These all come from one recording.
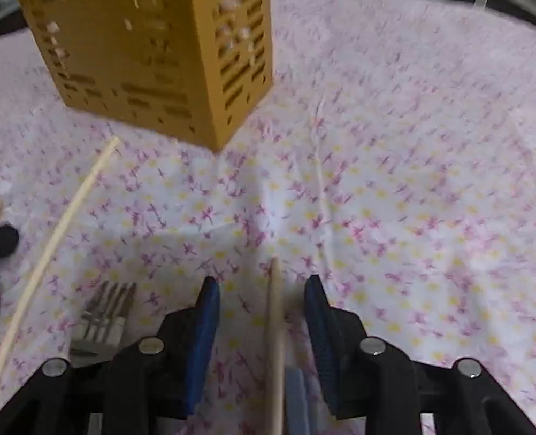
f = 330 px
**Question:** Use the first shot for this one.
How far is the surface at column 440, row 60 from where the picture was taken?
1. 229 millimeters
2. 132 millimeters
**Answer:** 1

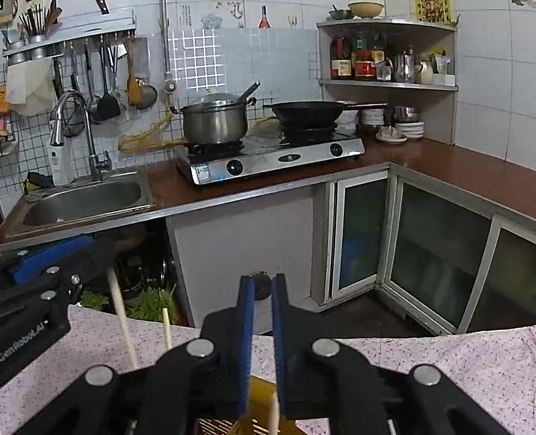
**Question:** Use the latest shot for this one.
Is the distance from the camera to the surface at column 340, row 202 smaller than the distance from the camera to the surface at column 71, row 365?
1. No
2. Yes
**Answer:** 1

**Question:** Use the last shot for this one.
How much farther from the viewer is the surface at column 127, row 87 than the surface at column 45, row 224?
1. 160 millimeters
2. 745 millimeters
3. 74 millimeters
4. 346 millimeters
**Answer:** 4

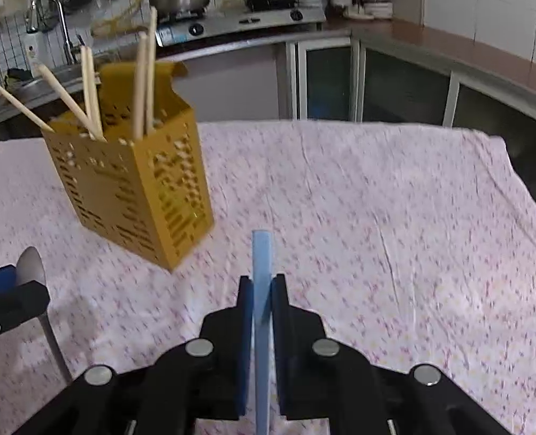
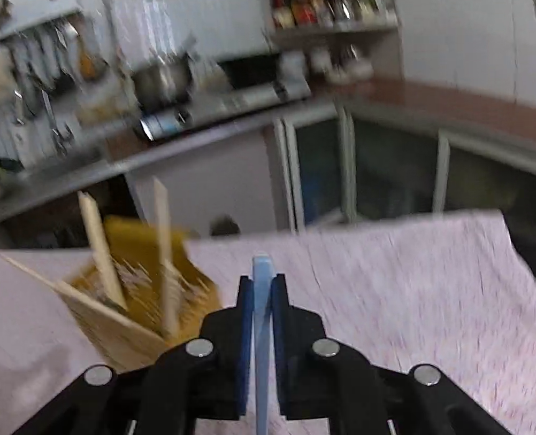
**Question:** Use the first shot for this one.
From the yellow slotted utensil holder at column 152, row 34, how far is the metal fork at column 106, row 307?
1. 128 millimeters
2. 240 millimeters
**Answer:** 1

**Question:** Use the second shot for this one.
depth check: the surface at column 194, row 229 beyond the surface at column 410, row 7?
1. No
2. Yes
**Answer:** 1

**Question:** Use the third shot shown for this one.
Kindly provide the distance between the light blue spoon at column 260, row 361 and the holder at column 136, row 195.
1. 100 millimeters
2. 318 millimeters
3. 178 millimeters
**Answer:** 3

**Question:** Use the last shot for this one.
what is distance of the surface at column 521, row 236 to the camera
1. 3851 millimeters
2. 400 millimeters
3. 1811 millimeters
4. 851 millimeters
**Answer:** 4

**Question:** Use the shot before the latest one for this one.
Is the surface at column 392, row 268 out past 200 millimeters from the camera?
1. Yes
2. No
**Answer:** 1

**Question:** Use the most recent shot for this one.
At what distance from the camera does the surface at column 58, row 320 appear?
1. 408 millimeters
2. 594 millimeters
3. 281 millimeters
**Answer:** 1

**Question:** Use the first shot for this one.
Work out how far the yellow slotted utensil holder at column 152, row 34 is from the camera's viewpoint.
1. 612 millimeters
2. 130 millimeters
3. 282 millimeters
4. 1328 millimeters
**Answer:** 2

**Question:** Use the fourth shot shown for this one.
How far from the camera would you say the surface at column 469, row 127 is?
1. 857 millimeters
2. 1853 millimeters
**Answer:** 1

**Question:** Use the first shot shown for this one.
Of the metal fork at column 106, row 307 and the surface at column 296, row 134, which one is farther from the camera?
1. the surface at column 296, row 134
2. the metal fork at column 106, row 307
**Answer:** 1

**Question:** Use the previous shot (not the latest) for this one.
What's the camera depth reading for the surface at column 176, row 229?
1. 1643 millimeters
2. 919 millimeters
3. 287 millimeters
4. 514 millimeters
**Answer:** 3

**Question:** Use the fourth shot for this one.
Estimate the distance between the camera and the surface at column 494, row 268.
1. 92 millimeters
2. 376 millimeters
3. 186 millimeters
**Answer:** 2

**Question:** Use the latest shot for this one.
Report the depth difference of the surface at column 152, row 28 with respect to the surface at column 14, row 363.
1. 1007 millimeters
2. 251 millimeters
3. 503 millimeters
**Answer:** 1

